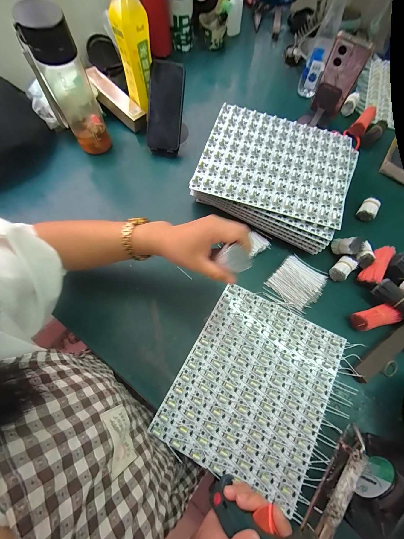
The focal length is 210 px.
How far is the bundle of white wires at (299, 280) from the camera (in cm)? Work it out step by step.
Edges: (275, 270), (318, 298)
Real size ≈ 10.0 cm
Size in the image = √((318 − 275)² + (298 − 270)²) = 51 px
Distance = focal length × real size ÷ size in the image = 210 × 10.0 ÷ 51 = 41.2 cm
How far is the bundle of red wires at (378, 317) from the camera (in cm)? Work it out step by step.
Edges: (351, 325), (400, 313)
Real size ≈ 9.5 cm
Size in the image = √((400 − 351)² + (325 − 313)²) = 50 px
Distance = focal length × real size ÷ size in the image = 210 × 9.5 ÷ 50 = 39.9 cm
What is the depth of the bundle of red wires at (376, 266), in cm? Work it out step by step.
Edges: (391, 246), (366, 283)
Real size ≈ 8.9 cm
Size in the image = √((391 − 366)² + (283 − 246)²) = 45 px
Distance = focal length × real size ÷ size in the image = 210 × 8.9 ÷ 45 = 41.5 cm
